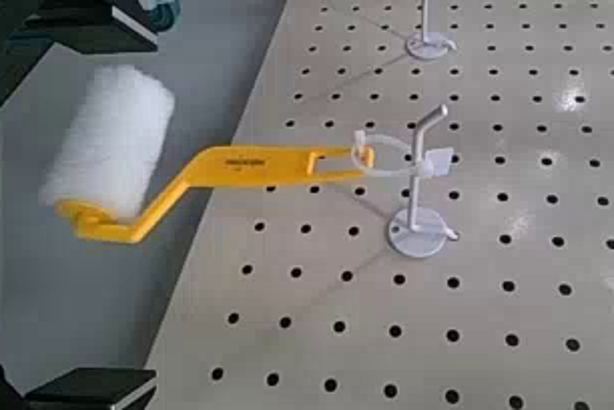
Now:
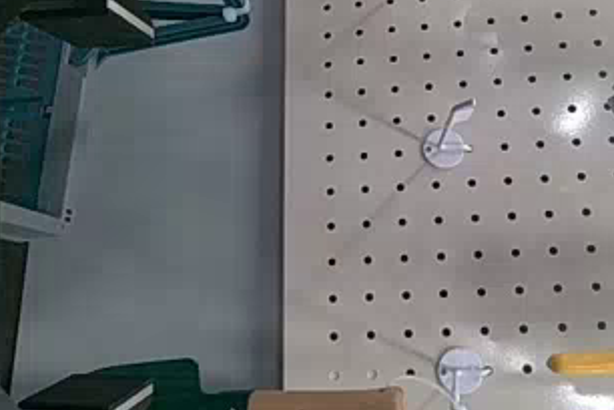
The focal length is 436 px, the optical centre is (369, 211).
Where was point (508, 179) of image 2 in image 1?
[509, 285]
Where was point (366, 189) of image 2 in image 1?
[297, 273]
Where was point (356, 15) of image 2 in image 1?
[336, 80]
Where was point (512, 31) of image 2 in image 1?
[522, 110]
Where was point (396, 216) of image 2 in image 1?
[333, 316]
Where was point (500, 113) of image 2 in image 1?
[502, 197]
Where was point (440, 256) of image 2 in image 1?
[390, 391]
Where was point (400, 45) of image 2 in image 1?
[381, 112]
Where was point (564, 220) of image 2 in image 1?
[599, 358]
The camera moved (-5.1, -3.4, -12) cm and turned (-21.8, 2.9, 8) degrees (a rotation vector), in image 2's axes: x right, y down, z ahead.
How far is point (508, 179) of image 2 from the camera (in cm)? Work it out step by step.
Match in image 1: (509, 285)
Lens distortion: small
Without the rotation = (509, 285) rotated by (21.8, -2.9, -8) degrees = (484, 99)
Disparity in y = 99 − 179 = -80 px
Pixels from centre = 99 − 211 = -112 px
Depth = (focal length × move down − pixels from centre × move ahead) / disparity = (436 × (-3.4) − (-112) × (-12)) / (-80) = (-1482.4 − 1344) / (-80) = -2826.4 / (-80) = 35.3 cm
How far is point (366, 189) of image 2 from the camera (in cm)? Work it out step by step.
Match in image 1: (297, 273)
Lens distortion: small
Without the rotation = (297, 273) rotated by (21.8, -2.9, -8) degrees = (270, 116)
Disparity in x = 270 − 366 = -96 px
Pixels from centre = 270 − 369 = -99 px
Depth = (focal length × move right − pixels from centre × move ahead) / disparity = (436 × (-5.1) − (-99) × (-12)) / (-96) = (-2223.6 − 1188) / (-96) = -3411.6 / (-96) = 35.5 cm
